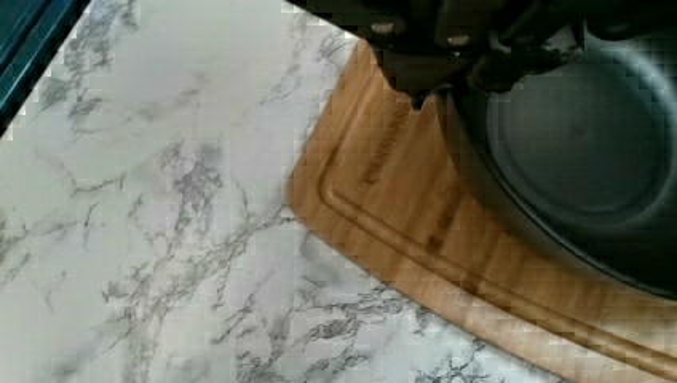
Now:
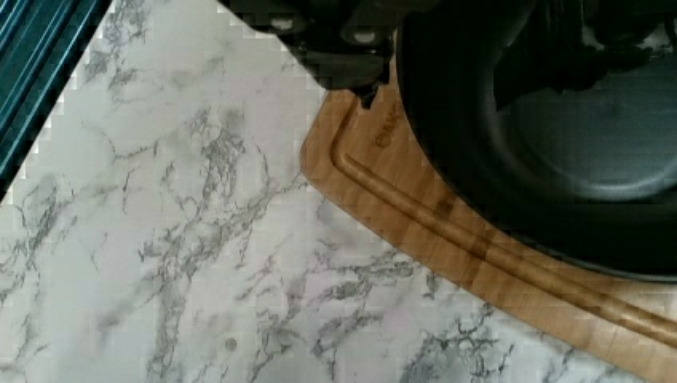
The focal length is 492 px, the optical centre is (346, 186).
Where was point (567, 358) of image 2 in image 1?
out of view
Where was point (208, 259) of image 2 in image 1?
[181, 299]
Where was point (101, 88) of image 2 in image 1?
[60, 117]
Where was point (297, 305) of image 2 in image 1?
[281, 346]
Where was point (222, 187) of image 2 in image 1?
[197, 223]
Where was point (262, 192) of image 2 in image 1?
[241, 228]
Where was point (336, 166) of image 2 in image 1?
[324, 202]
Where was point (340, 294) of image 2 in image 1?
[327, 333]
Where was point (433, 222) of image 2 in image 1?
[424, 258]
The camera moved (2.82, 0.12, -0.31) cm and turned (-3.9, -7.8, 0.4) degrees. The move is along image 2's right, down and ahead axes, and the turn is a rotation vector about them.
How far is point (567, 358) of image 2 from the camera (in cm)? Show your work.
Match in image 1: out of view, so can't triangulate
Estimated depth ≈ 22.0 cm
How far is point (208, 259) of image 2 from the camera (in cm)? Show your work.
Match in image 1: (181, 299)
Lens distortion: small
Without the rotation = (181, 299) rotated by (3.9, 7.8, -0.4) degrees = (255, 262)
Parallax in x = 255 - 208 = 47 px
Pixels from centre = 255 - 346 = -91 px
Depth = (focal length * move right - pixels from centre * move ahead) / parallax = (492 * 2.82 - (-91) * (-0.31)) / 47 = (1387.44 - 28.21) / 47 = 1359.23 / 47 = 28.9 cm
